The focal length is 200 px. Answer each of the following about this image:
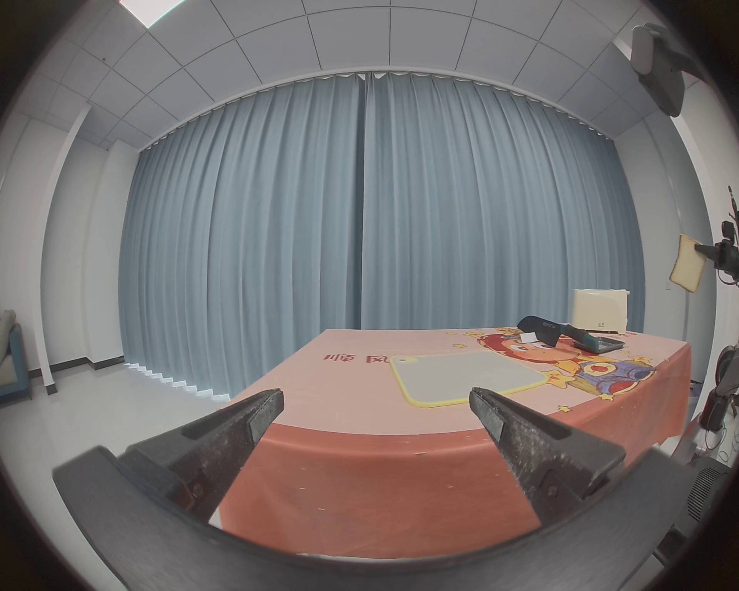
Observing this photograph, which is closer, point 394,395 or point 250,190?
point 394,395

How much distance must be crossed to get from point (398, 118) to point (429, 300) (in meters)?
1.349

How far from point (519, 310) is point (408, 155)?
4.301 ft

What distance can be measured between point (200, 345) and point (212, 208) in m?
1.110

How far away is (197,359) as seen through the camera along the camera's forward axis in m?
1.316

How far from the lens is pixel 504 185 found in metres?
1.143

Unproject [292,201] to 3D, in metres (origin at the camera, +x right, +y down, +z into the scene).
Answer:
(-0.514, -0.632, 1.216)

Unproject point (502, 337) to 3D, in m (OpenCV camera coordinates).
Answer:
(0.424, 0.132, 0.559)

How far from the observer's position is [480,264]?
1.175 m

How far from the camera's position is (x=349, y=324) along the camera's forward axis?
1205 millimetres

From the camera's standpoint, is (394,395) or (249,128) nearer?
(394,395)

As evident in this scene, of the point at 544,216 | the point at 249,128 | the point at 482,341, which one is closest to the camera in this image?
the point at 482,341

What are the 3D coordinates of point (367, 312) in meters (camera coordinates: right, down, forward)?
(-0.010, 0.099, 1.188)

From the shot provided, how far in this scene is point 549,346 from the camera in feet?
1.354

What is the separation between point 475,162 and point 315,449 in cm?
167.3

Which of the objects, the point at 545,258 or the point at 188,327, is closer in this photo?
the point at 545,258

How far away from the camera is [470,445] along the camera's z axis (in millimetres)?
152

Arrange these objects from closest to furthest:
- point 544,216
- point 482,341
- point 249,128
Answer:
point 482,341 < point 544,216 < point 249,128

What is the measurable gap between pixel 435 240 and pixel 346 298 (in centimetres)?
65.4

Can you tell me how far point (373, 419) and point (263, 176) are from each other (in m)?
1.650

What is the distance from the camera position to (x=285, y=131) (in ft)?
3.956

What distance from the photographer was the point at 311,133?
1.208 m

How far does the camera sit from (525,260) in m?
1.171
